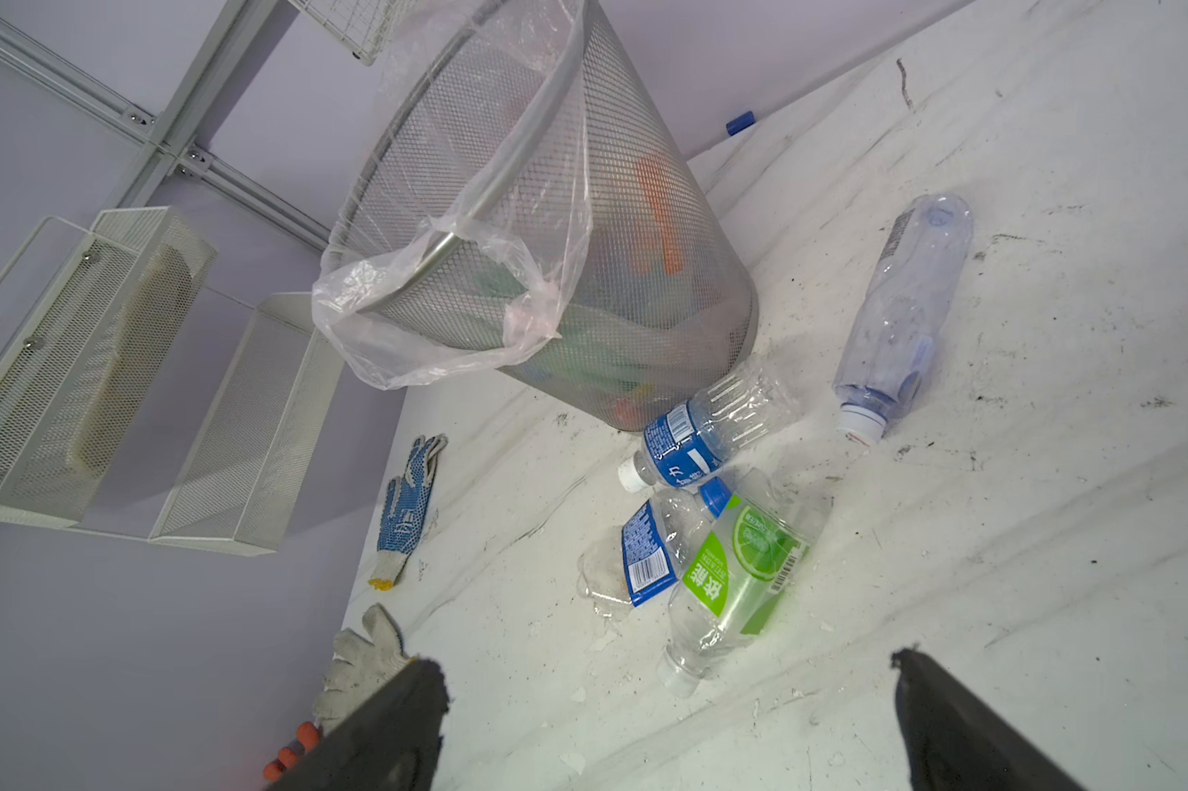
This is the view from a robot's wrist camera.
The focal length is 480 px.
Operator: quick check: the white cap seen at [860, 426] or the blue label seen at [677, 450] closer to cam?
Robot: the white cap
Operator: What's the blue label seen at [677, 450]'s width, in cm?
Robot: ~4.5 centimeters
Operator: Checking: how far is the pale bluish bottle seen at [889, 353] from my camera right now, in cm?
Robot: ~33.5 centimeters
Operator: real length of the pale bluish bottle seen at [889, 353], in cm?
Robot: ~18.7 centimeters
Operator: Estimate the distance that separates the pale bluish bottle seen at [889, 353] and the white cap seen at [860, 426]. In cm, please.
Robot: ~5.3 centimeters
